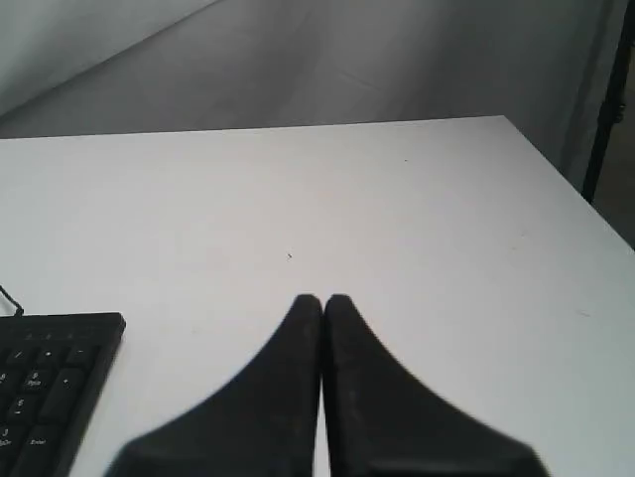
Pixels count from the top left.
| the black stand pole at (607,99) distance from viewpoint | 76.1 centimeters |
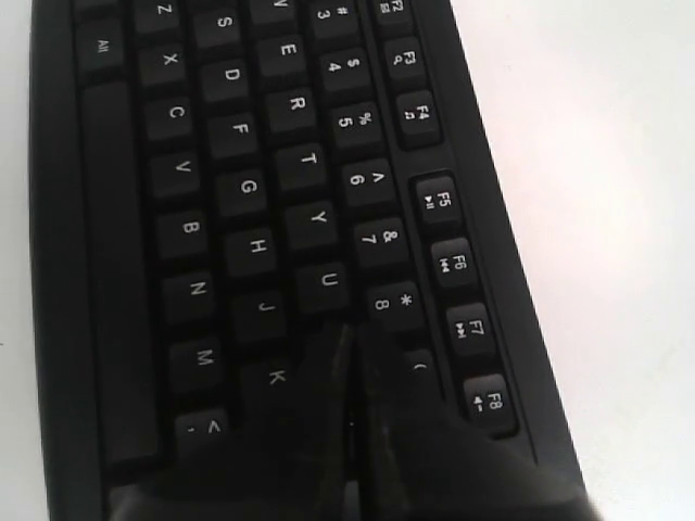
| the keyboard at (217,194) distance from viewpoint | 16.0 centimeters |
